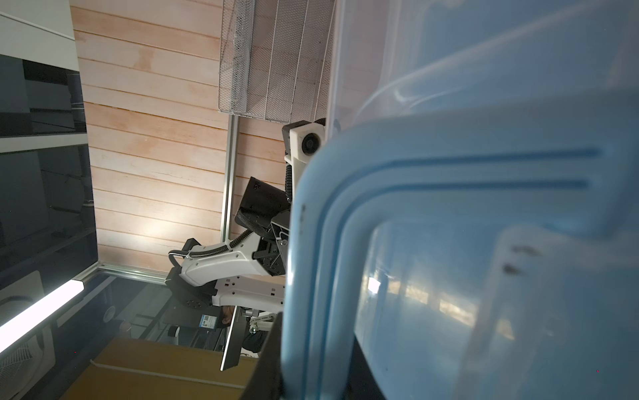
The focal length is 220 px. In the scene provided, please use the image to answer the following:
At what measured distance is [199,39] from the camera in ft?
2.17

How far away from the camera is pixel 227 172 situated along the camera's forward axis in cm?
74.9

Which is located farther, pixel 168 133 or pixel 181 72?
pixel 168 133

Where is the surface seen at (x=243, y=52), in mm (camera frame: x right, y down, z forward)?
(-162, -364, 606)

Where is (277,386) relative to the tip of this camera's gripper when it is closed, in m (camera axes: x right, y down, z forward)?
(-0.006, -0.004, -0.036)

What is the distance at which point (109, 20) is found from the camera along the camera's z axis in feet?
2.14

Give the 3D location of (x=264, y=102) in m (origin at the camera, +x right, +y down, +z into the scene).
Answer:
(-0.119, -0.268, 0.680)

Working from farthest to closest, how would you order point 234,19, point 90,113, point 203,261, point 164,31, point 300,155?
point 90,113
point 164,31
point 234,19
point 203,261
point 300,155

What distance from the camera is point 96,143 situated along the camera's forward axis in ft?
2.46

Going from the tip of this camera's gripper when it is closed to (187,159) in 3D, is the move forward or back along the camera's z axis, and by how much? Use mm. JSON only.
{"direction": "forward", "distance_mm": 665}

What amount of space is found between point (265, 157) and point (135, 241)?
1.911 feet

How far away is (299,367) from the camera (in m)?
0.06

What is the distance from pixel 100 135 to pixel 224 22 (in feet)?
1.78

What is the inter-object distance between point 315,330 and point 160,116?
33.78 inches

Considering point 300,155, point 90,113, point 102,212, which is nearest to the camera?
point 300,155

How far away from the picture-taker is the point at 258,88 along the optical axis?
26.36 inches

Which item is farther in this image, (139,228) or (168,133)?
(139,228)

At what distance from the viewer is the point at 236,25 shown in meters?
0.58

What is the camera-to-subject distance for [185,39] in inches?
26.14

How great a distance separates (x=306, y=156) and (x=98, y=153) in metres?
0.89

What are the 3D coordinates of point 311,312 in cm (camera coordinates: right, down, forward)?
(0.2, 3.0, 6.1)

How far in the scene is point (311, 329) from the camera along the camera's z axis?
6.1 centimetres

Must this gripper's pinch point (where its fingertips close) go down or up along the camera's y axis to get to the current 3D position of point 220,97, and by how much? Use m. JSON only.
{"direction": "up", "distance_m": 0.302}

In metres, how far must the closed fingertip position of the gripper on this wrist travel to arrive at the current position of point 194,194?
0.80

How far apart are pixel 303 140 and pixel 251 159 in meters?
0.58

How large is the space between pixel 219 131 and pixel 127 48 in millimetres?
341
